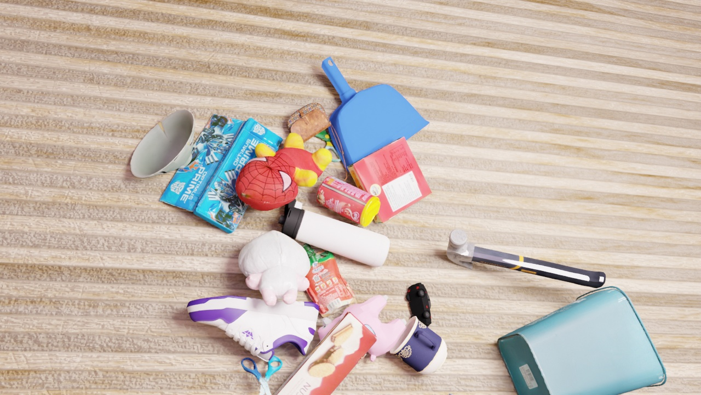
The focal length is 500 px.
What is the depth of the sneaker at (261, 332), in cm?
93.6
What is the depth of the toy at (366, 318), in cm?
98.2
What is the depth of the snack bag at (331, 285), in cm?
102.3
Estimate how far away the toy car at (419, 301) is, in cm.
103.7
